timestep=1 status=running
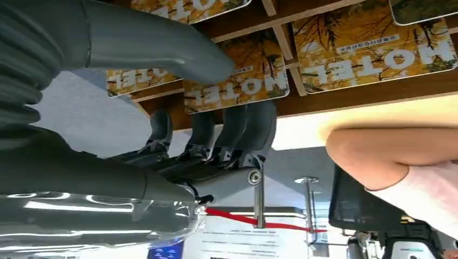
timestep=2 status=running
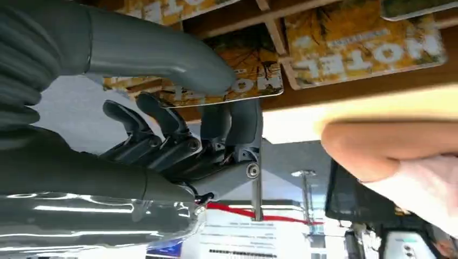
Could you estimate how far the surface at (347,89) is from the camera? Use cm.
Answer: 12.9 centimetres
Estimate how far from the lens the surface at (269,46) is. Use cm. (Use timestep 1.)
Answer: 12.1 centimetres
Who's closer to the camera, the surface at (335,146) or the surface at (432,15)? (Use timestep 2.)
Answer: The surface at (432,15)
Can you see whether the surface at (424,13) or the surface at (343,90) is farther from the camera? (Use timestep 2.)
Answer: The surface at (343,90)
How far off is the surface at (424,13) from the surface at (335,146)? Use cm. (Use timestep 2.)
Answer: 29.8 centimetres
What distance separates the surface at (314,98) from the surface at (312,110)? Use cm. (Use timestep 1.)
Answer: 0.7 centimetres
